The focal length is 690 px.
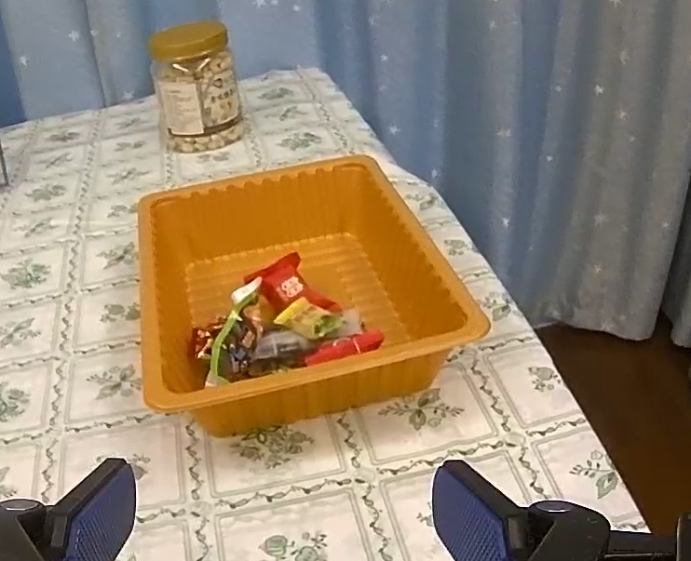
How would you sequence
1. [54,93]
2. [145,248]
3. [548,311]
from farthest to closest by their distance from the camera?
[548,311]
[54,93]
[145,248]

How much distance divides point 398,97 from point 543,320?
71.8 centimetres

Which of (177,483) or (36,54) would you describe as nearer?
(177,483)

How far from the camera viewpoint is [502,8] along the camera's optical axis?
3.424 ft

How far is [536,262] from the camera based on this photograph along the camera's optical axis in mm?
1519

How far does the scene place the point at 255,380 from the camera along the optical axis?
404mm

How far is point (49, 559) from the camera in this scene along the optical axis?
0.084m

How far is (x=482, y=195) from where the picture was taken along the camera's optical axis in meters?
1.276

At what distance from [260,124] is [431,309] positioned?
0.460 metres

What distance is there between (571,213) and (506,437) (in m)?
1.148

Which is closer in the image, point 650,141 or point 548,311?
point 650,141

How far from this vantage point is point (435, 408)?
0.463m

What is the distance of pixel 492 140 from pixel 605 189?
38.6 cm

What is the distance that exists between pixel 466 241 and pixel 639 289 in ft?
3.496

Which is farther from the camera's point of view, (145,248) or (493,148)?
(493,148)

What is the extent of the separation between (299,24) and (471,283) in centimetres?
61.8

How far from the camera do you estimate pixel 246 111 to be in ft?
2.962

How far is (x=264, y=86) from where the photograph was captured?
975 millimetres

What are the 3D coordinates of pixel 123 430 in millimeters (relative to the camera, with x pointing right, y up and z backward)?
(-153, -104, -459)

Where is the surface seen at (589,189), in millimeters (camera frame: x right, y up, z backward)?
(533, 199, -1447)

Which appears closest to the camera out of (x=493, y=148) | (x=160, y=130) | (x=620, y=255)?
(x=160, y=130)

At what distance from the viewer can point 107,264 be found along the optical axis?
62.9cm

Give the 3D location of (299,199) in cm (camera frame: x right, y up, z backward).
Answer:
(-4.1, 7.3, -62.5)
